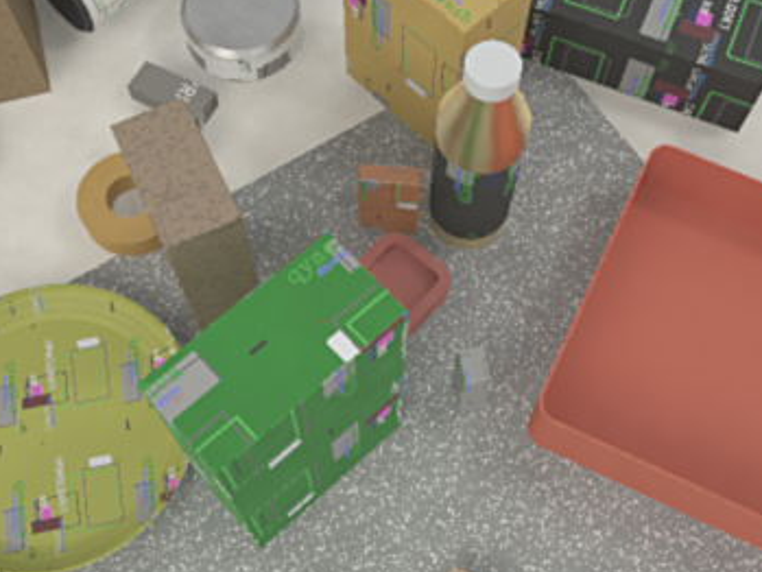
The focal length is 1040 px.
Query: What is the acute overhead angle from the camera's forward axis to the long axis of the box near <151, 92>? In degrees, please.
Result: 63
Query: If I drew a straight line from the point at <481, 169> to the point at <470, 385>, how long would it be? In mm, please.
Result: 125
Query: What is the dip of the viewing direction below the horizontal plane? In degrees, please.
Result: 66
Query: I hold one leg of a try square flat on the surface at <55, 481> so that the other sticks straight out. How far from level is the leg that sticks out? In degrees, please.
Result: 90
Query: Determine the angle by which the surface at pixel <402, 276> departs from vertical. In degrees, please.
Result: 90
